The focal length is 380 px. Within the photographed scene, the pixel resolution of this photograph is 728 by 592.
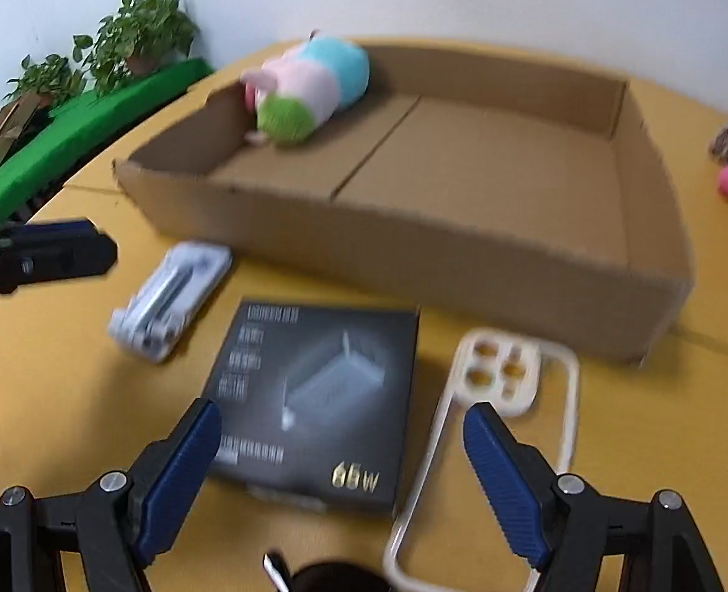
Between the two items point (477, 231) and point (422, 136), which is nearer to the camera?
point (477, 231)

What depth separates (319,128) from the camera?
435 mm

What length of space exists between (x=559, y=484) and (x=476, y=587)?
112 mm

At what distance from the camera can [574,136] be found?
37.9 cm

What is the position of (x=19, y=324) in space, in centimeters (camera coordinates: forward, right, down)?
(28.5, -36.9, 3.1)

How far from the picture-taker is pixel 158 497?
68 mm

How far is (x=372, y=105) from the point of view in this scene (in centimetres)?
46.6

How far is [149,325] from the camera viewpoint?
0.239 metres

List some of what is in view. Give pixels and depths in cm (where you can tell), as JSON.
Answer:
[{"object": "clear phone case", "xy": [515, 394]}, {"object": "black charger box", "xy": [314, 398]}, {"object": "white phone stand", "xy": [172, 299], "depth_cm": 25.6}, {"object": "pastel plush toy", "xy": [308, 88], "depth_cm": 37.5}, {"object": "shallow cardboard box", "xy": [401, 255], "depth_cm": 21.7}]

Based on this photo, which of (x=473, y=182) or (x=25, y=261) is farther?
(x=473, y=182)

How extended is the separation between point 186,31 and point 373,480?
1.463 metres

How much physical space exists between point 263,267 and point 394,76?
350 millimetres

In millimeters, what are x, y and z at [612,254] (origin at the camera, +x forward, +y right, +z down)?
(260, 202, -33)

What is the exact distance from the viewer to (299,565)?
0.153 meters

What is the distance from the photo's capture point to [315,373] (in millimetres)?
183

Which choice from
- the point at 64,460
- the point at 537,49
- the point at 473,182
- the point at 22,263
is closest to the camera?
the point at 22,263

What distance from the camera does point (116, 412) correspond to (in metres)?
0.217

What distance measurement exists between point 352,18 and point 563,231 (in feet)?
3.023
